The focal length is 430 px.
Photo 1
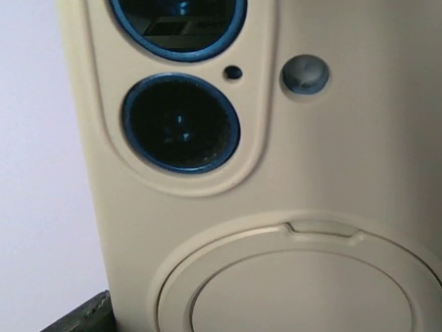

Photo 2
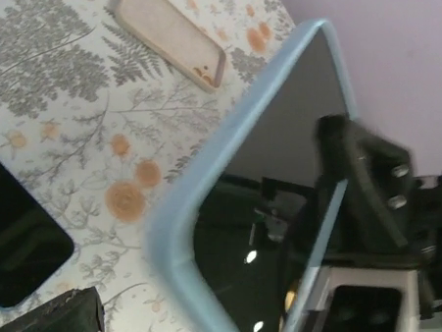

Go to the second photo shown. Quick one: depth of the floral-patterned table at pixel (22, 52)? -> 39.6 centimetres
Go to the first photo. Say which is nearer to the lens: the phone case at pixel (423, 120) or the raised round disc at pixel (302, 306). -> the phone case
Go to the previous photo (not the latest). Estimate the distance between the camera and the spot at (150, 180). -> 6.7 centimetres
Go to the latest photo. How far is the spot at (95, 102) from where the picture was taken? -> 43.2 centimetres
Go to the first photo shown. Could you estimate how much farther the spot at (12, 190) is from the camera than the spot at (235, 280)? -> 35.7 centimetres
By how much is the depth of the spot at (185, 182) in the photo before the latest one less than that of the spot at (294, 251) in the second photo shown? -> 9.5 centimetres
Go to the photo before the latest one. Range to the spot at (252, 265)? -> 7.5 centimetres
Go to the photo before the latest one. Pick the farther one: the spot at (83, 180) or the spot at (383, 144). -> the spot at (83, 180)
